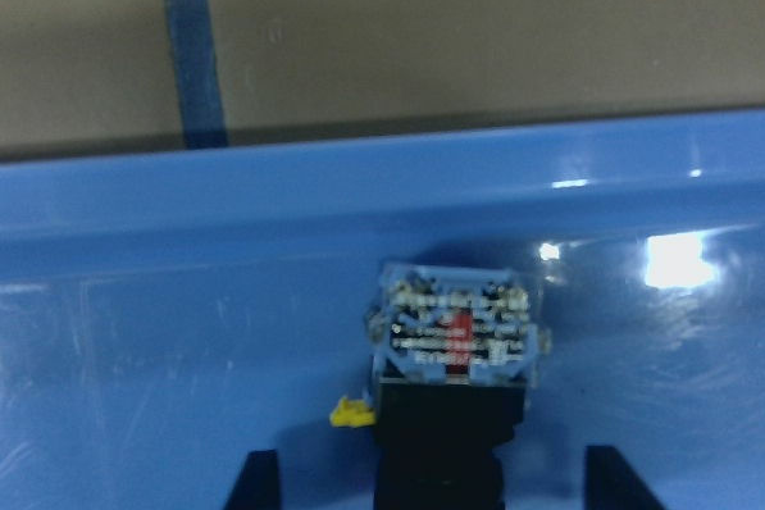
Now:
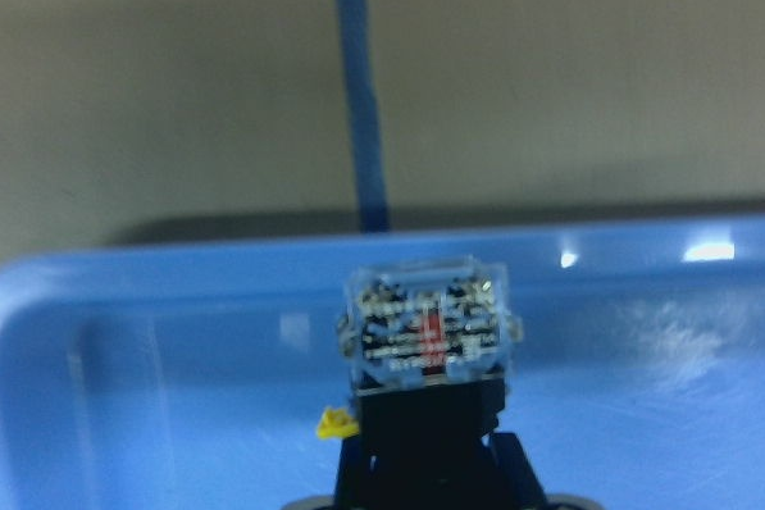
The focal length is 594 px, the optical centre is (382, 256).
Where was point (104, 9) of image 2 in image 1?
out of view
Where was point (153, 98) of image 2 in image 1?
out of view
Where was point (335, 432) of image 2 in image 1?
moved
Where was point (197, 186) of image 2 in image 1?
out of view
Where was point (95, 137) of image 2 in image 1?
out of view
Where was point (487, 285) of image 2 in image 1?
moved
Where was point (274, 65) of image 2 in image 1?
out of view
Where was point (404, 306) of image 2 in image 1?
moved
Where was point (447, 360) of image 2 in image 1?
moved
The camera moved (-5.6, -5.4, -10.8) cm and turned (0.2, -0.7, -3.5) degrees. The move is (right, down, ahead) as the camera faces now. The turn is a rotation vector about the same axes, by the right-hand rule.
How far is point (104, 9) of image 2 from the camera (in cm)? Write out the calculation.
Match in image 1: out of view, so can't triangulate
Estimated depth ≈ 23.2 cm
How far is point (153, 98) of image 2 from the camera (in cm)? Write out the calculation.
Match in image 1: out of view, so can't triangulate
Estimated depth ≈ 23.7 cm
